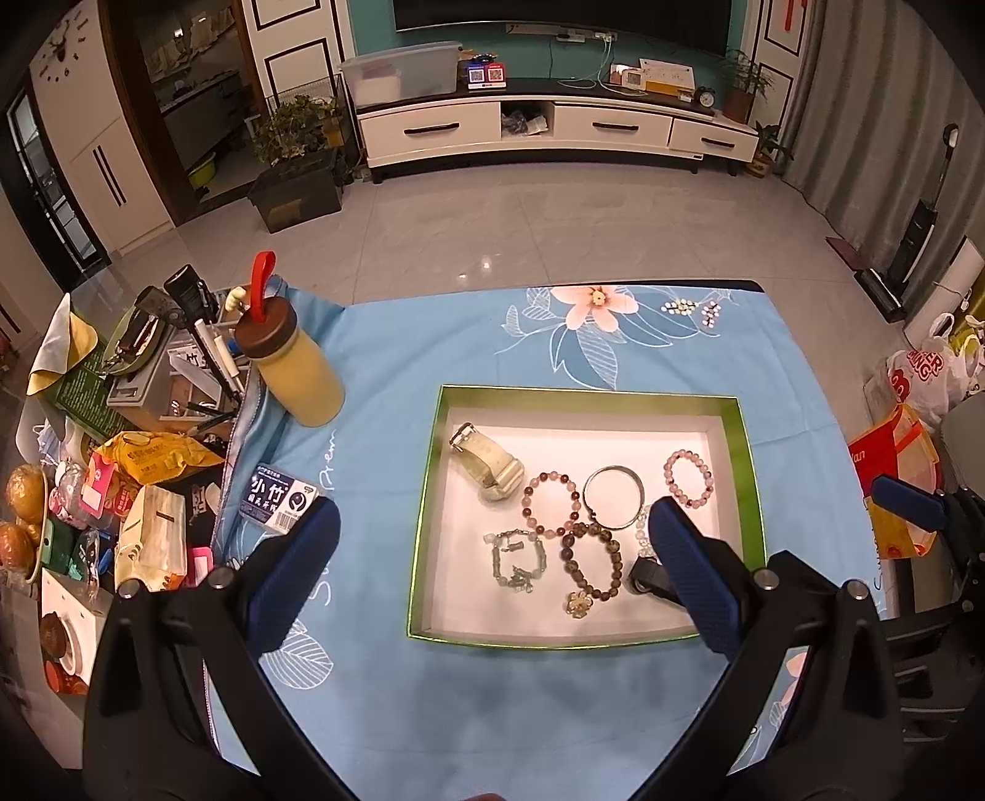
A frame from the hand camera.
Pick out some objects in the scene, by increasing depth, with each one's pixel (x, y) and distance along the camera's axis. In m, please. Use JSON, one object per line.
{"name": "beaded bracelet", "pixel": [578, 604], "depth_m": 0.282}
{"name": "green rimmed box", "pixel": [455, 597], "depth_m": 0.291}
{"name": "white wristwatch", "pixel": [498, 474], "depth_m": 0.298}
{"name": "beaded bracelet", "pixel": [522, 579], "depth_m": 0.298}
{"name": "beaded bracelet", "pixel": [645, 548], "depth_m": 0.306}
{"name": "yellow bottle", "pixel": [292, 366], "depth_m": 0.318}
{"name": "potted plant", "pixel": [299, 184], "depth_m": 1.282}
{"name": "white TV cabinet", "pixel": [462, 127], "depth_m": 1.351}
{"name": "potted plant", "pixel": [768, 145], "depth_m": 1.530}

